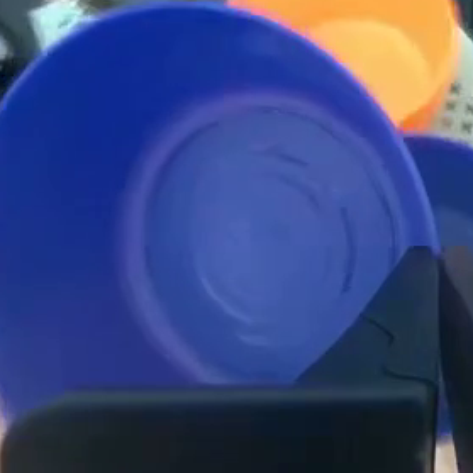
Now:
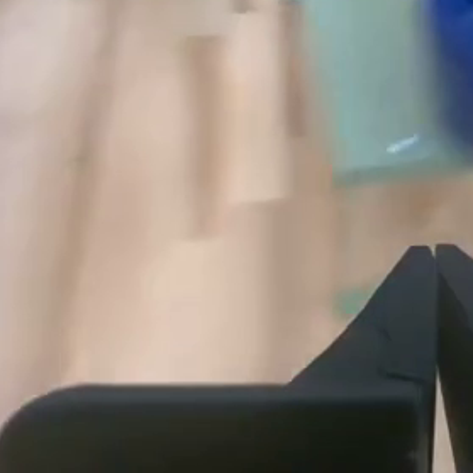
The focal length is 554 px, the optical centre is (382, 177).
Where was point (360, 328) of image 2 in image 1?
on the gripper
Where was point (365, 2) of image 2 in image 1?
hidden
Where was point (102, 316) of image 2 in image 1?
out of view
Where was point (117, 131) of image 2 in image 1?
hidden
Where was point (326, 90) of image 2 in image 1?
hidden
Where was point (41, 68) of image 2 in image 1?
out of view
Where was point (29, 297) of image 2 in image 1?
out of view
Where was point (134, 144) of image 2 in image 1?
hidden
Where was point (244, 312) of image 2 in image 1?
out of view
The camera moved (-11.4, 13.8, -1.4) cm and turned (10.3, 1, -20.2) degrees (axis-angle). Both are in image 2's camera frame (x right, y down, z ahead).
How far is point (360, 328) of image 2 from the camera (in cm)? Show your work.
In image 1: it moves with the camera, so can't triangulate
Estimated depth ≈ 7.1 cm
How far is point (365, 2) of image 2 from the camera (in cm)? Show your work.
In image 1: hidden, so can't triangulate
Estimated depth ≈ 28.4 cm
